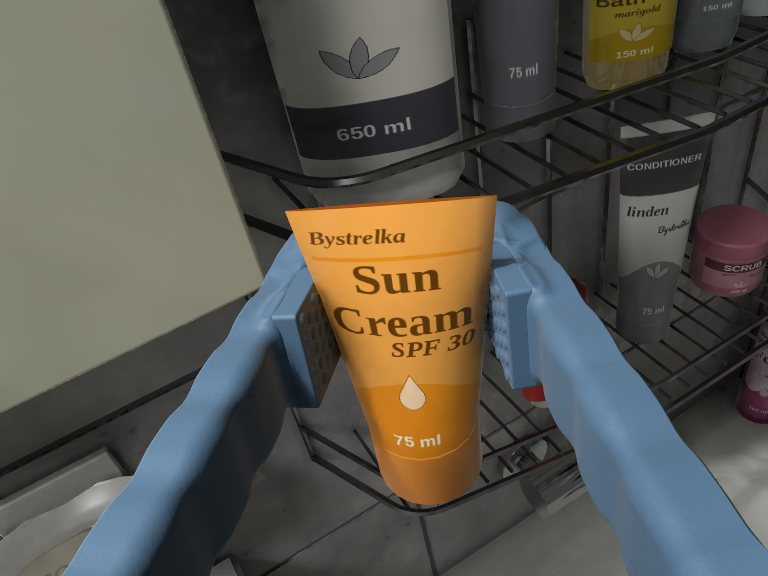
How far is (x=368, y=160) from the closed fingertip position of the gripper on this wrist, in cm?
16.3

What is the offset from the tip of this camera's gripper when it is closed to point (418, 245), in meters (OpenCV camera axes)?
(0.000, -0.004, -0.038)

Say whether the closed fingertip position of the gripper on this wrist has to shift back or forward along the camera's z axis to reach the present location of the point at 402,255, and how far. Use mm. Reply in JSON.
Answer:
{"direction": "back", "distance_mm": 36}

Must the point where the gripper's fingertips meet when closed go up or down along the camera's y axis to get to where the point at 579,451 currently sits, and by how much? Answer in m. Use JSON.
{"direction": "down", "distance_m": 0.033}

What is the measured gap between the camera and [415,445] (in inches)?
6.58

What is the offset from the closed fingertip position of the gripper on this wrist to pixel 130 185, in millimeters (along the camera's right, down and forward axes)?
(-83, -26, 24)

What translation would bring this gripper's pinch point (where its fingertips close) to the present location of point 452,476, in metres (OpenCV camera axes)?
(0.011, 0.054, 0.001)

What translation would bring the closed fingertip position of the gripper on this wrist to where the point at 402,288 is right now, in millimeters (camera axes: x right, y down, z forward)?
(-3, 5, -33)

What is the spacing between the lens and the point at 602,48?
38.6cm

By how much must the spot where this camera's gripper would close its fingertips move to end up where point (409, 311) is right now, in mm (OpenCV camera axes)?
(-1, 10, -30)

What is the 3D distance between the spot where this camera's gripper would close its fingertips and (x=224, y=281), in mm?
86

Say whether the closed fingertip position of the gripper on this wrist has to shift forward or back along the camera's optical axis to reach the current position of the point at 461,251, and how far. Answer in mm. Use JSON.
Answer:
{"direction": "back", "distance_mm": 37}

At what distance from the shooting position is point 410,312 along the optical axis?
0.147 metres

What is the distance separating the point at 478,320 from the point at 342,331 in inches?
1.23

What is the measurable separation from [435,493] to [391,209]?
0.279ft

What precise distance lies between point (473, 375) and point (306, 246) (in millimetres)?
51

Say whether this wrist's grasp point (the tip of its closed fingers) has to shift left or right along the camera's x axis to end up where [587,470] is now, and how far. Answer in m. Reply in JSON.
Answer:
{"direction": "right", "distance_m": 0.027}

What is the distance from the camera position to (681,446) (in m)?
0.095

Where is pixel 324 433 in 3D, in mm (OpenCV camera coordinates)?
(-48, 117, 539)

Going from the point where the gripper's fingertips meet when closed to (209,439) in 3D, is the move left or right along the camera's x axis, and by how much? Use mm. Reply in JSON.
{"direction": "left", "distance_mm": 36}
